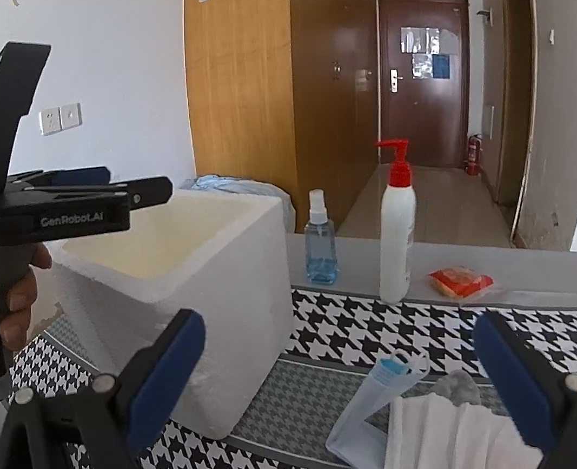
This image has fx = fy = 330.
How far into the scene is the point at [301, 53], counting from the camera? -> Roughly 1.38 meters.
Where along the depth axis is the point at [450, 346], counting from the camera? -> Depth: 0.32 meters.
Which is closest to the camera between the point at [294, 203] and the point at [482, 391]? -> The point at [482, 391] sits closer.
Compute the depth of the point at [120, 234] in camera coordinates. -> Looks like 0.32 meters.
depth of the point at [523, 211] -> Roughly 1.74 meters from the viewpoint.
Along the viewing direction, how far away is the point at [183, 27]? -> Looks like 1.39 meters.
